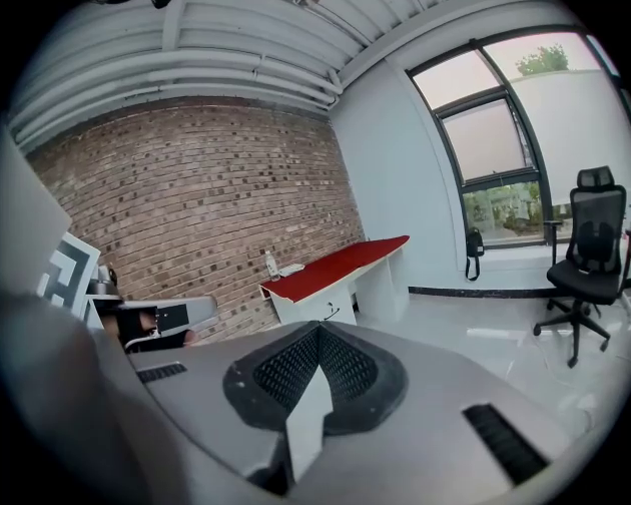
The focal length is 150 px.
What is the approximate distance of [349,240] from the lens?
1.750 meters

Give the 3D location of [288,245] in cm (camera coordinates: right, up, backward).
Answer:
(-23.1, 5.7, -130.5)

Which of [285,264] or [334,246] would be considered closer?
[285,264]

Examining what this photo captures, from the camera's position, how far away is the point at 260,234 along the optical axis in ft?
3.822

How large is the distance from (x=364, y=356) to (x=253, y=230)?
1.200m

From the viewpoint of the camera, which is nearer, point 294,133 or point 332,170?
point 294,133

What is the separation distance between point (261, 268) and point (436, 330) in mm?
1532

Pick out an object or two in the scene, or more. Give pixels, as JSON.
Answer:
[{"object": "desk", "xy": [340, 265]}]

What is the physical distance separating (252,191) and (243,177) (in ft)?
0.458

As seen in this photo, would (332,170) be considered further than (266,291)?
Yes

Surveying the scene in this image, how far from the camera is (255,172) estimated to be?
114.4 cm

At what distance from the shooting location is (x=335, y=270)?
3.068ft

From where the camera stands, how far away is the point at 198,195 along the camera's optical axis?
0.896m

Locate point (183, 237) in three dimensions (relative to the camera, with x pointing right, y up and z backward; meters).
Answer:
(-0.893, 0.094, -0.840)

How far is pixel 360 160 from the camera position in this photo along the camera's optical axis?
161.5 cm

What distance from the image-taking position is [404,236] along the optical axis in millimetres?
1275

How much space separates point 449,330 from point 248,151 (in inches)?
88.86

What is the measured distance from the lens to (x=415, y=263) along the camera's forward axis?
1.489 metres
